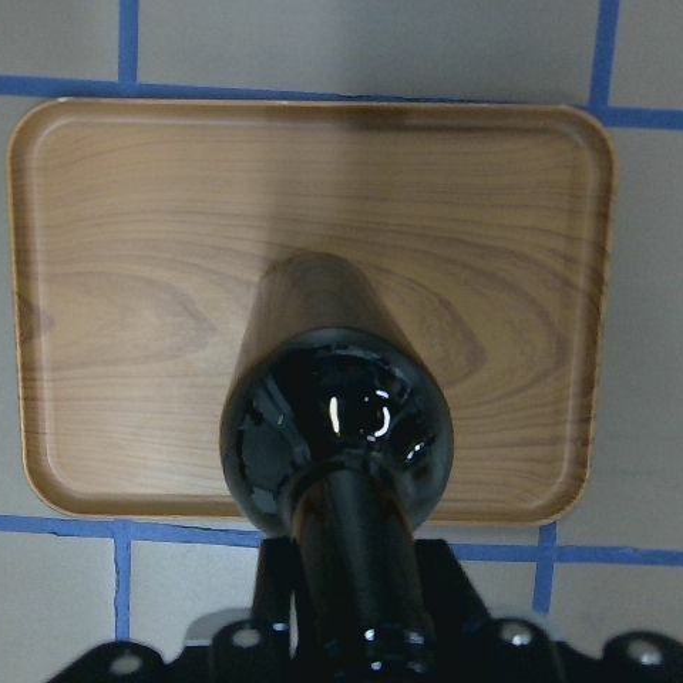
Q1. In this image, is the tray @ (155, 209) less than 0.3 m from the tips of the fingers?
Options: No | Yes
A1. Yes

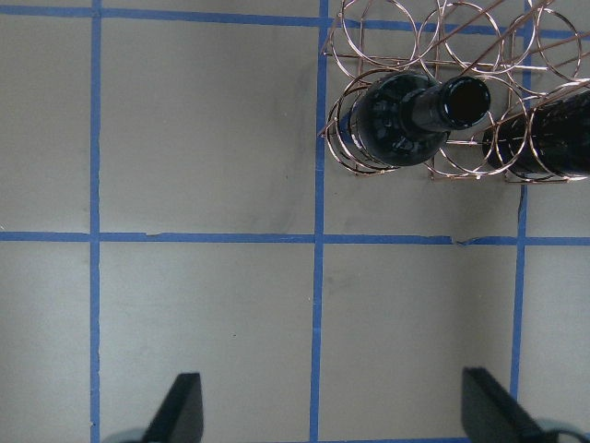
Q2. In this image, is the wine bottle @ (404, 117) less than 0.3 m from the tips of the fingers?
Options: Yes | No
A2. Yes

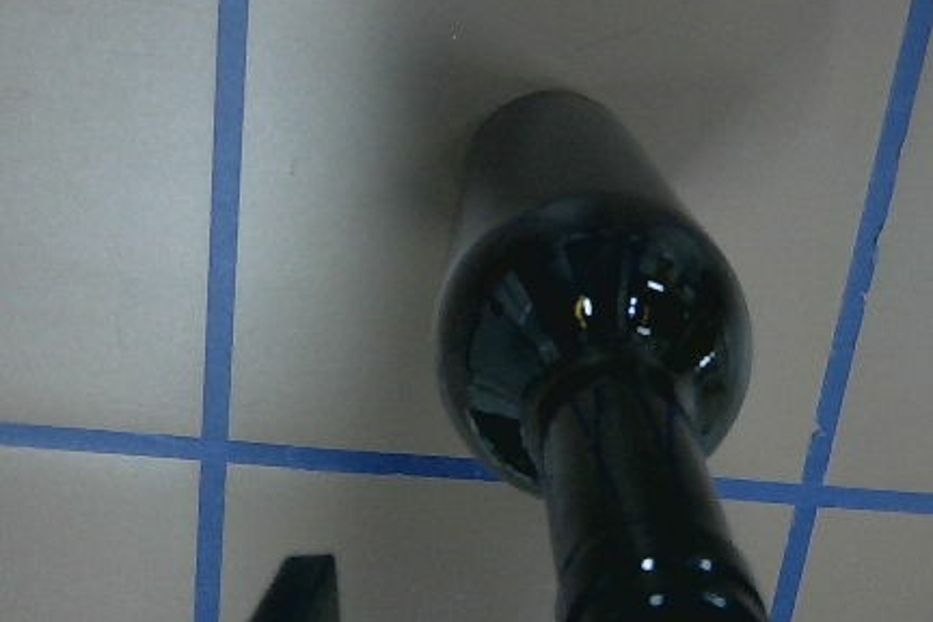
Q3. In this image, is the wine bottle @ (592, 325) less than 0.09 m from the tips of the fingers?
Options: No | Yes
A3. Yes

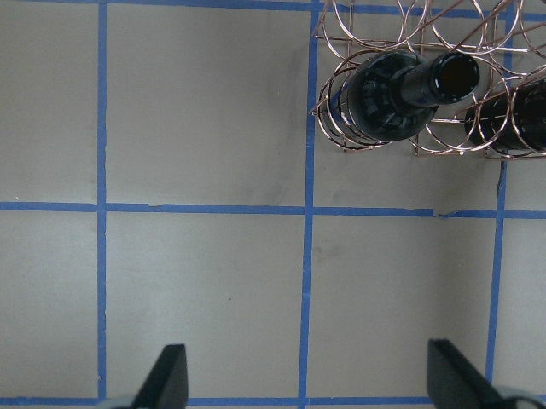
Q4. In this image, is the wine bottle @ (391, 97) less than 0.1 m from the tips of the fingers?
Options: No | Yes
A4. No

